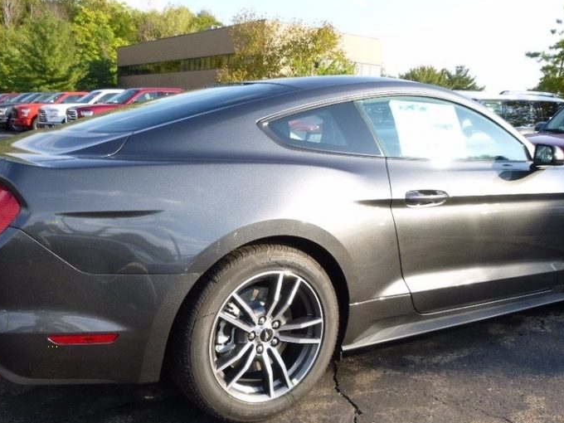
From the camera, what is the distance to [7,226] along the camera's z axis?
2149 mm

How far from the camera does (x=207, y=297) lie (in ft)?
7.75

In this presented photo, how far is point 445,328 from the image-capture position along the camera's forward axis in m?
3.14

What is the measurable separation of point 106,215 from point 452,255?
1.78 metres

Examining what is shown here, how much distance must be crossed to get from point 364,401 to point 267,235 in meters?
0.98

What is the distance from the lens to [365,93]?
3.07m

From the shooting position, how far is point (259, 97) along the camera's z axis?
2.89m

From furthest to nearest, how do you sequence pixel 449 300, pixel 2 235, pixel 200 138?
pixel 449 300 > pixel 200 138 > pixel 2 235

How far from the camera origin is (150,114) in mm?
2863

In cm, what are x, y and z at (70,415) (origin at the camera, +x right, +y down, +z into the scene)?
(-94, 91, 262)

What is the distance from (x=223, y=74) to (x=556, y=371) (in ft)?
91.0

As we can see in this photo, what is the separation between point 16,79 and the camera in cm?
5361

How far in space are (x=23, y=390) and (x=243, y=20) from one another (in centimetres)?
2902

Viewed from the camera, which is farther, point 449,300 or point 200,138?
point 449,300

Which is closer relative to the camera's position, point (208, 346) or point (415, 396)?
point (208, 346)

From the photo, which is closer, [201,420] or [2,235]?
[2,235]

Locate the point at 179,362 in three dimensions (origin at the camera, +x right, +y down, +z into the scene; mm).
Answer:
(-412, 610, 2378)

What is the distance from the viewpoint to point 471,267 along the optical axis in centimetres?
318

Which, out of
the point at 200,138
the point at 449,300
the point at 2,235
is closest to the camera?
the point at 2,235

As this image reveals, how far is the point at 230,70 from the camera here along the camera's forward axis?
2927cm

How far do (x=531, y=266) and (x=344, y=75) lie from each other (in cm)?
156

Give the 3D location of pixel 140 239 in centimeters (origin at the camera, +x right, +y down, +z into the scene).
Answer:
(-53, 10, 224)

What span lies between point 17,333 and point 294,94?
1.64 metres
